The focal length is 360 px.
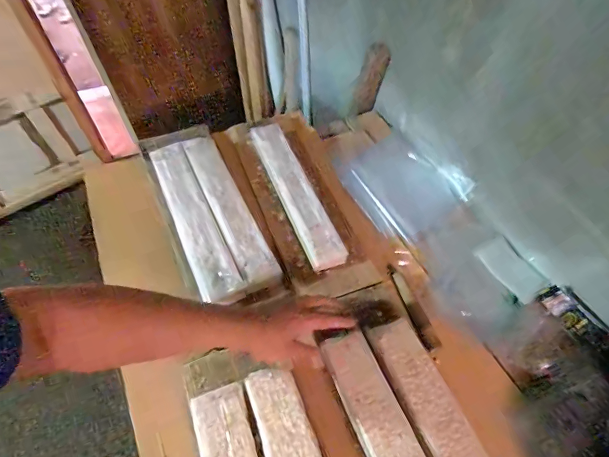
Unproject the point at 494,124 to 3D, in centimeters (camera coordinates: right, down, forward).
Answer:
(36.8, -20.2, 70.3)

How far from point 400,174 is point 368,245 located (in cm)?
25.9

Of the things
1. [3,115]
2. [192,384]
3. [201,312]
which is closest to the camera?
[201,312]

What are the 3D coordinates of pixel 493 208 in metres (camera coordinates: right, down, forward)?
(0.375, -0.039, 0.720)

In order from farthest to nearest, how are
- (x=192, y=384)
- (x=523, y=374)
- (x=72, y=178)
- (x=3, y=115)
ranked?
(x=72, y=178)
(x=3, y=115)
(x=523, y=374)
(x=192, y=384)

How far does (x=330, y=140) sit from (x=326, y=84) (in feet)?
1.483

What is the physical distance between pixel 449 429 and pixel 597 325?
0.321 m

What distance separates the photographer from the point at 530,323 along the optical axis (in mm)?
620

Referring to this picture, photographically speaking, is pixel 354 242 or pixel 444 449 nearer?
pixel 444 449

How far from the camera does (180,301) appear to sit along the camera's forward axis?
439 millimetres

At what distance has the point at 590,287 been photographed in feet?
1.956

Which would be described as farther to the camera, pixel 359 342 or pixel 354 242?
pixel 354 242

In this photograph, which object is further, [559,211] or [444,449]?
[559,211]

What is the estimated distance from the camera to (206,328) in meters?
0.453

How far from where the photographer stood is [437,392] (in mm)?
504

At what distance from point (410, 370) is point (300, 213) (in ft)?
1.057

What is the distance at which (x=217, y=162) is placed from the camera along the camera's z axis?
0.687 m

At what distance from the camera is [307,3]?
1.096 metres

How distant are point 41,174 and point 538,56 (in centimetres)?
185.5

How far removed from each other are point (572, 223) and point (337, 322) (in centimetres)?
44.2

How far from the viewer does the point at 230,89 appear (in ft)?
4.406

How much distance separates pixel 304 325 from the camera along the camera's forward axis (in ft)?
1.644

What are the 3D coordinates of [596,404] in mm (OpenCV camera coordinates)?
(426, 256, 530)
